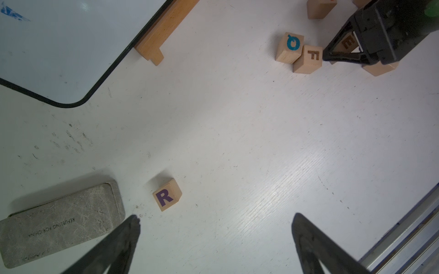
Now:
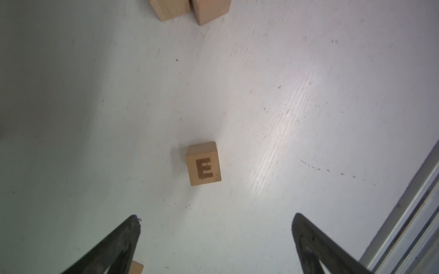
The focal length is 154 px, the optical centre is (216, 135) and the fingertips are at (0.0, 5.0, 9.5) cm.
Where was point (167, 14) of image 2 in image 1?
[282, 59]
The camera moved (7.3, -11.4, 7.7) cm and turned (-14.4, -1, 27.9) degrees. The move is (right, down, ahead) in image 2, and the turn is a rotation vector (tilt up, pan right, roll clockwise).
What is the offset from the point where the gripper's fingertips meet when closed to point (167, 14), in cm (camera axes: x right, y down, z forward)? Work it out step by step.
Match in image 1: (282, 59)
Lens distortion: small
With the camera's turn undone = (282, 59) rotated by (14.4, 1, -27.9) degrees = (236, -27)
Disparity in x = 236 - 167 = 69 px
Pixels from centre = 236 - 216 = 20 px
Depth = (focal length * move right - pixels from centre * move ahead) / disparity = (154 * 7.3 - 20 * 7.7) / 69 = (1124.2 - 154) / 69 = 970.2 / 69 = 14.1 cm
Right of the camera: about -4.5 cm
Down from the camera: about -10.4 cm
Offset = (right, down, depth) - fingertips = (-4.5, -10.4, 14.1) - (0.0, 5.0, 9.5) = (-4.5, -15.4, 4.6) cm
Between the fingers? no
